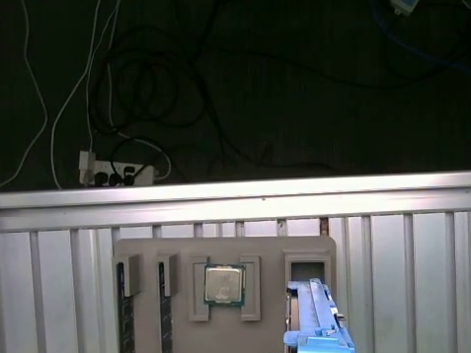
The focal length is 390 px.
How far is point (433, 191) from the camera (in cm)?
37.0
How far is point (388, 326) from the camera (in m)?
0.376
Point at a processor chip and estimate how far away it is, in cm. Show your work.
Location: (224, 278)
Edge pixels: (223, 304), (225, 265)
Size in pixels = √((225 - 223)² + (304 - 265)²) = 39 px
Actual size ≈ 3.5 cm
Distance from the camera = focal length · actual size / size in pixels = 390 · 3.5 / 39 = 35.0 cm
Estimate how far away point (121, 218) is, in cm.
37.2
